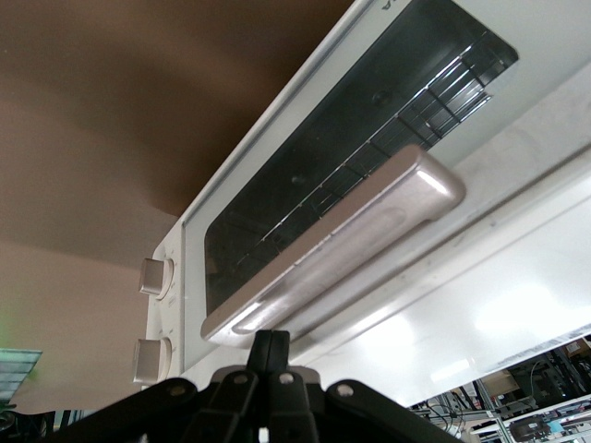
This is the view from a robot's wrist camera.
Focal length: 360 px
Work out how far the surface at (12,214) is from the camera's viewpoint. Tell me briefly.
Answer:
0.323 m, roughly.
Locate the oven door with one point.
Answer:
(305,203)
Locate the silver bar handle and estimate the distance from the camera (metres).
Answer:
(351,241), 0.130 m
